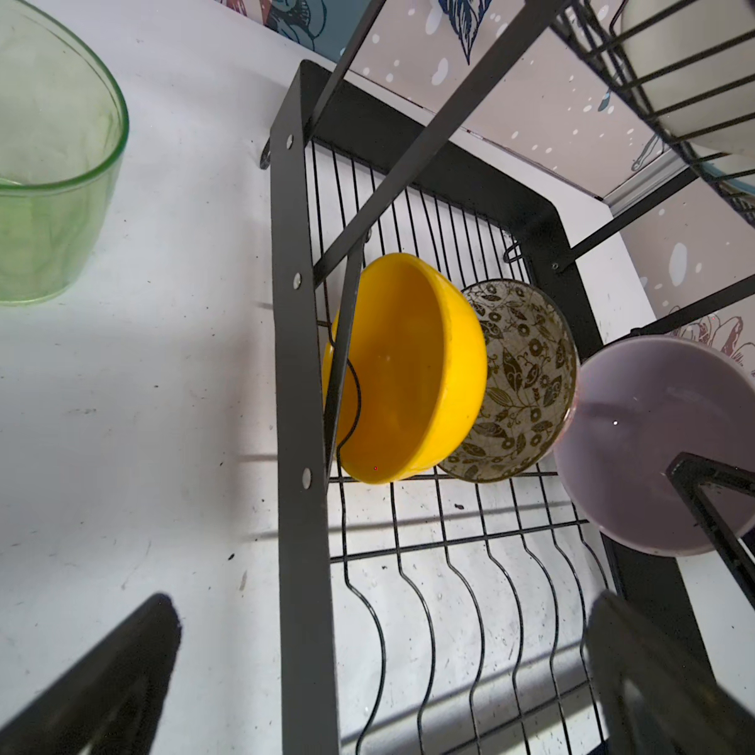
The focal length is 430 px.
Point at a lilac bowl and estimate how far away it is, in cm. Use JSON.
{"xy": [665, 399], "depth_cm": 26.3}
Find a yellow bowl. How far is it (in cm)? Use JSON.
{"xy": [418, 352], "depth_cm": 23.1}
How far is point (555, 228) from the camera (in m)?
0.419
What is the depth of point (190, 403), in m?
0.225
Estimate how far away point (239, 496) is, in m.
0.222
